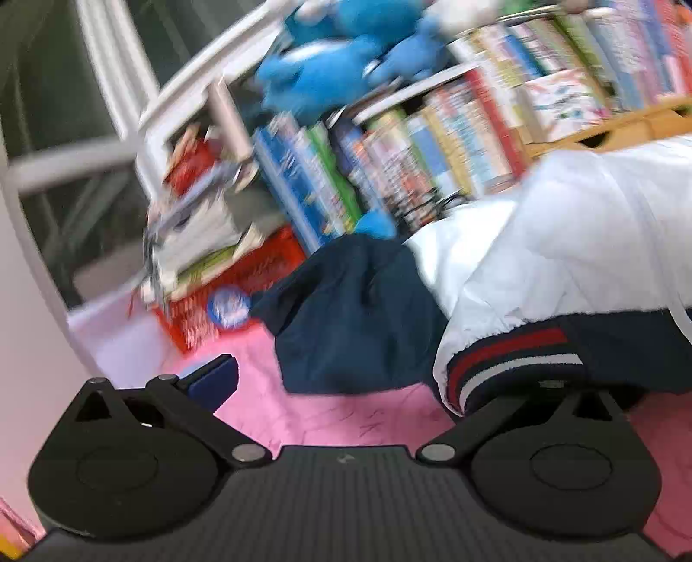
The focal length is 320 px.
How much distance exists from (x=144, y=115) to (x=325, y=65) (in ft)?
1.883

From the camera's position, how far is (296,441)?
0.217 meters

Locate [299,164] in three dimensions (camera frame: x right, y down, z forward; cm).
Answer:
(-6.8, -17.0, 45.2)

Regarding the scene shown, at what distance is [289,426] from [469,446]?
209 millimetres

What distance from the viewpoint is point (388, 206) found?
0.475 m

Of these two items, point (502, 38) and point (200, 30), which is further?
point (200, 30)

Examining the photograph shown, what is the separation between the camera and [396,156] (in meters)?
0.455

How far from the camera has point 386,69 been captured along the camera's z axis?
41.2cm

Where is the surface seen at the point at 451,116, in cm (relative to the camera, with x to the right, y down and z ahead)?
(15.6, -24.3, 41.8)

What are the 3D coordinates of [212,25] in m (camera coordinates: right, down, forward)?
(-0.356, -0.684, 0.614)

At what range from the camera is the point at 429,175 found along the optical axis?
465 mm

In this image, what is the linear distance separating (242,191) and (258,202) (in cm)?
2.8

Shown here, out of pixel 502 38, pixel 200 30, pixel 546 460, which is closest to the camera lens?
pixel 546 460

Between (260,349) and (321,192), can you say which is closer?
(260,349)

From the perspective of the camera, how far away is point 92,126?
0.552 metres

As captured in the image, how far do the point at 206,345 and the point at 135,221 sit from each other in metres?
0.379

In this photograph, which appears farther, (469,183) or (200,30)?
(200,30)

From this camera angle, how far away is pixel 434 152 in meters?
0.454

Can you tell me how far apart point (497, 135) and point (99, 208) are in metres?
0.782

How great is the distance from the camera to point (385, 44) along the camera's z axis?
405 mm

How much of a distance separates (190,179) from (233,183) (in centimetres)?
14.6

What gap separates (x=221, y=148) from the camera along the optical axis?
470mm

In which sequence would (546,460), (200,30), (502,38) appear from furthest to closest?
(200,30)
(502,38)
(546,460)
